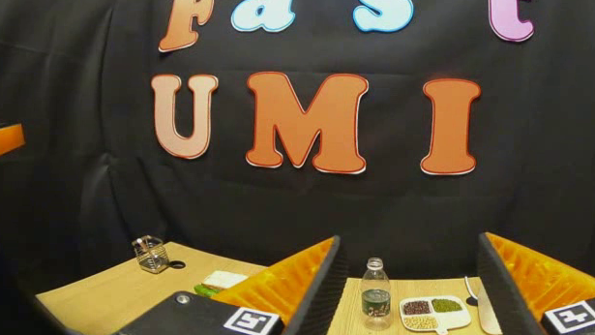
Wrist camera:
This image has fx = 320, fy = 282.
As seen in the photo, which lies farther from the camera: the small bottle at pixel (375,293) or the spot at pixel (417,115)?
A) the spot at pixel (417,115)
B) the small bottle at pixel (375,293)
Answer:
A) the spot at pixel (417,115)
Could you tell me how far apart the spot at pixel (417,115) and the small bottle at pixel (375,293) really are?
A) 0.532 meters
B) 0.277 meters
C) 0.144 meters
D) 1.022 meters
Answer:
A) 0.532 meters
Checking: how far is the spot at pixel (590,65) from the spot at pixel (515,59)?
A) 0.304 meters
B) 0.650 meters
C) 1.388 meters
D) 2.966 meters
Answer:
A) 0.304 meters
